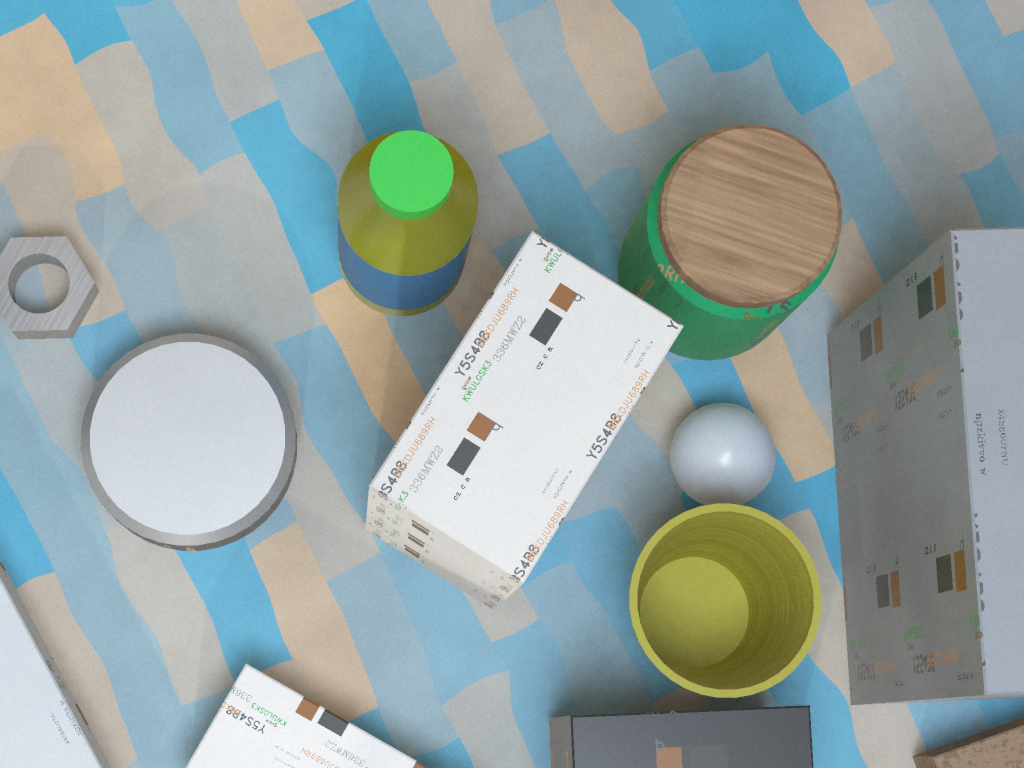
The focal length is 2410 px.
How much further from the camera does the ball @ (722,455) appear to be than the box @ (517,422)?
About 0.134 m
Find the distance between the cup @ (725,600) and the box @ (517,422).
About 0.200 m
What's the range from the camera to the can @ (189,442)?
About 0.954 m
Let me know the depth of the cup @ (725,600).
About 0.991 m
